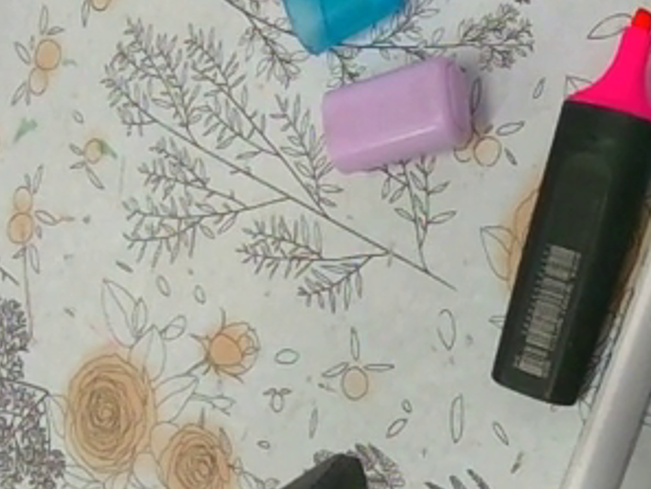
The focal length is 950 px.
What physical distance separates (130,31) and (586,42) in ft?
0.539

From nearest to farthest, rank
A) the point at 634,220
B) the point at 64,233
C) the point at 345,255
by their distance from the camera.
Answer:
the point at 634,220
the point at 345,255
the point at 64,233

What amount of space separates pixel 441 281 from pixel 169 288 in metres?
0.100

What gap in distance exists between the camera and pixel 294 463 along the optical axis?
28.6 centimetres

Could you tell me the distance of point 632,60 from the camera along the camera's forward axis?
0.227m

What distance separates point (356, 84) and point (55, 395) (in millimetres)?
157

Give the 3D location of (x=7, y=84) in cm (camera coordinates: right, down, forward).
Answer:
(-10.9, -5.5, 38.2)

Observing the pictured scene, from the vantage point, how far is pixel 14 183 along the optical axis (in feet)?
1.225

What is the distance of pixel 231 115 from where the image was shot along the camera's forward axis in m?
0.317

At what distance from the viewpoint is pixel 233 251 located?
1.016 feet

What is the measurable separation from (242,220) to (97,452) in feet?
0.310

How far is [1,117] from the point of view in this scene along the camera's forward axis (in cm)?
38.2

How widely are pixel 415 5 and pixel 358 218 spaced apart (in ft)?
0.205

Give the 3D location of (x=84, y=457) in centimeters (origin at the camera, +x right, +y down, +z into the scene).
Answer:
(-7.8, 7.2, 33.7)

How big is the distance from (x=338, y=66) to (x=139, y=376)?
119mm

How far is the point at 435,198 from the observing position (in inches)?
10.59

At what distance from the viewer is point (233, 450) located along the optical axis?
0.300m

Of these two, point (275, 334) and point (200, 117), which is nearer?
point (275, 334)

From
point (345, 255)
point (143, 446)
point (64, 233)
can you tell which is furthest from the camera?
point (64, 233)

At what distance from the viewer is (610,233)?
0.223m

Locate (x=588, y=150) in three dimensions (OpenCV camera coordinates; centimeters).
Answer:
(6.3, -2.3, 22.7)

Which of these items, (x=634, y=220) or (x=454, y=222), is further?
(x=454, y=222)

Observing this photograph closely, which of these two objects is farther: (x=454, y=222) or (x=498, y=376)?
(x=454, y=222)
